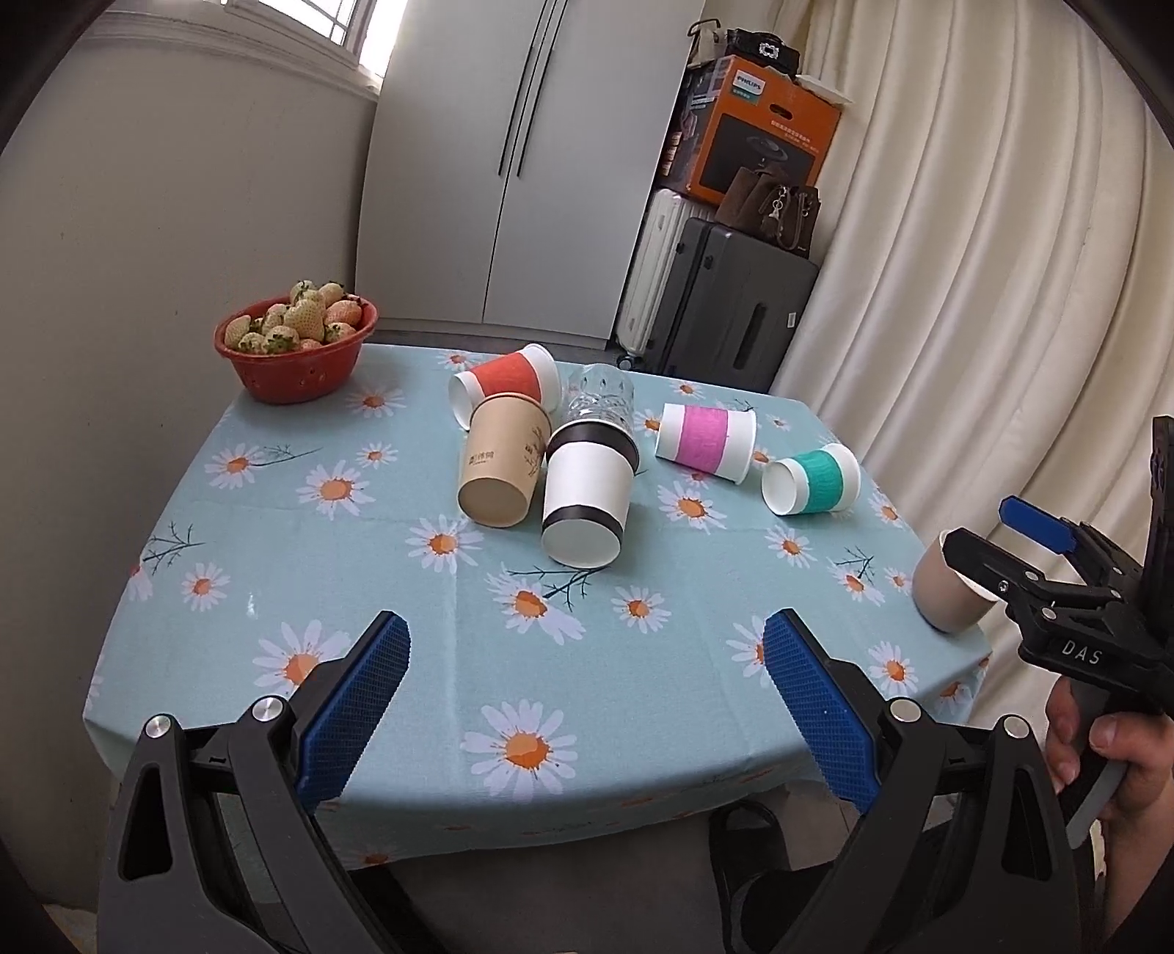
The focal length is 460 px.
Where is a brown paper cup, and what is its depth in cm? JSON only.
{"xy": [507, 442], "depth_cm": 32.0}
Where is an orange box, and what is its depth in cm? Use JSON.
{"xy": [743, 114], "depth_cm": 96.4}
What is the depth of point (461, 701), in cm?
22.4
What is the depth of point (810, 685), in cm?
8.4
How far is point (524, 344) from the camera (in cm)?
165.8
